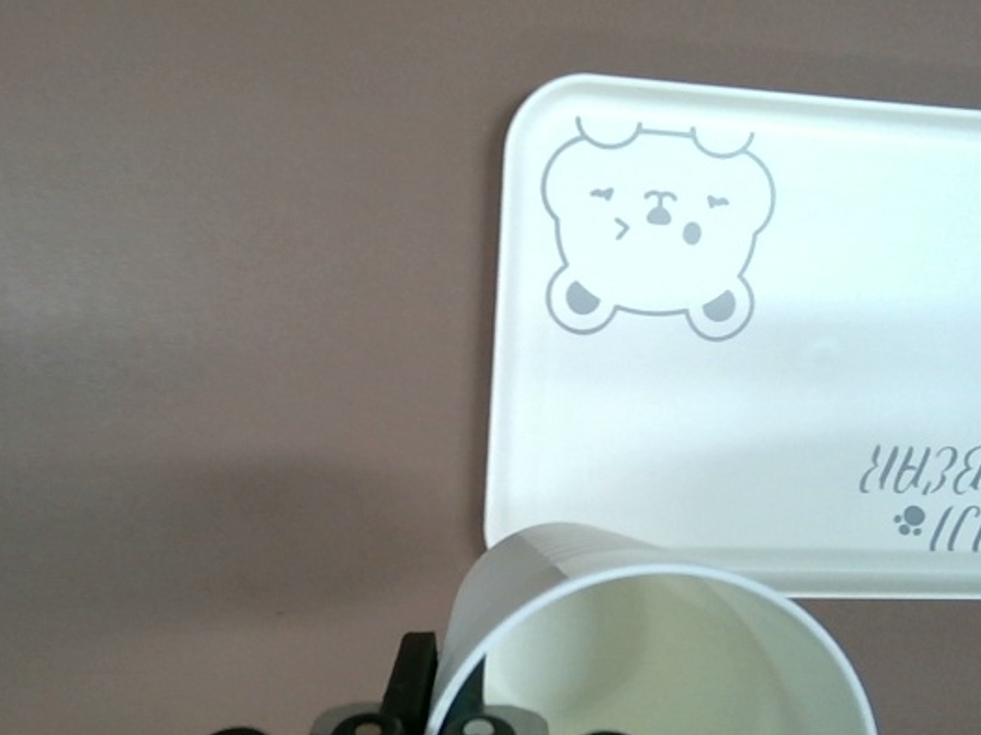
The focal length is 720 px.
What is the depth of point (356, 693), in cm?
33.3
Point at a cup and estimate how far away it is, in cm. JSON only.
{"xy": [598, 633], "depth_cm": 20.3}
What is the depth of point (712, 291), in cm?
31.9
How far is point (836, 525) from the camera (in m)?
0.34
